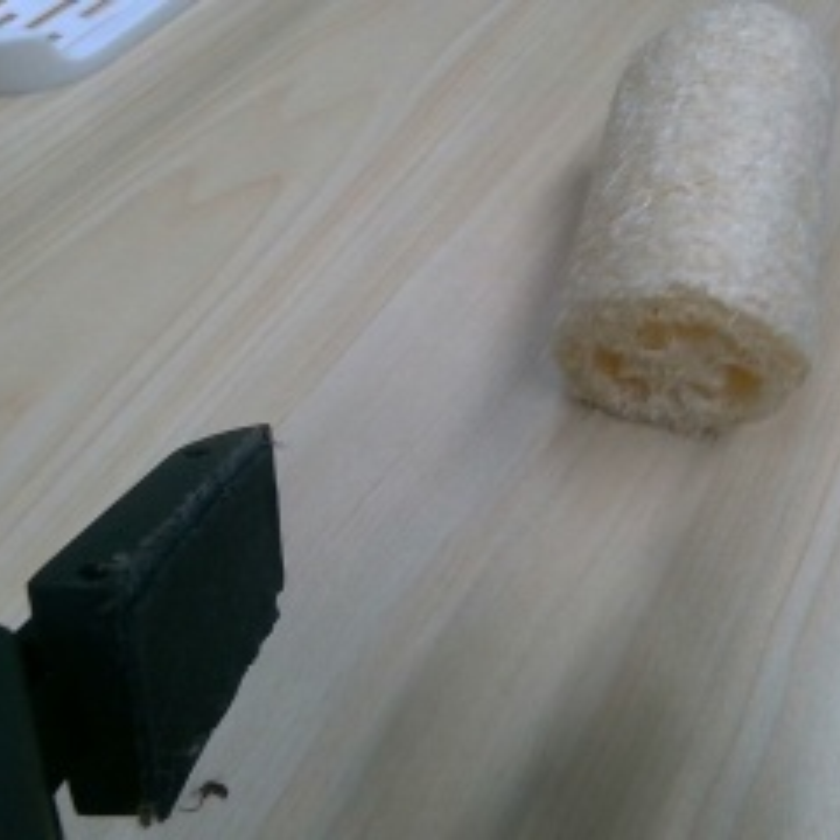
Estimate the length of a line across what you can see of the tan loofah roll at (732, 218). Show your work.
True span ≈ 4.2 cm
Endpoints: (594, 192), (818, 235)
Span in pixels = √((818 − 594)² + (235 − 192)²) = 228 px
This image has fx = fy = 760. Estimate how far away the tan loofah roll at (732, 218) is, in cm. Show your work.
Depth = focal length × true span ÷ span in pixels = 760 × 4.2 ÷ 228 = 14.0 cm
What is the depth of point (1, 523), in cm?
14.7
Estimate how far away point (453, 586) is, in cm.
14.3
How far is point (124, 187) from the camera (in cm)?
19.3
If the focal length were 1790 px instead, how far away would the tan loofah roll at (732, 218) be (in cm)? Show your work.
Depth = focal length × true span ÷ span in pixels = 1790 × 4.2 ÷ 228 = 33.0 cm
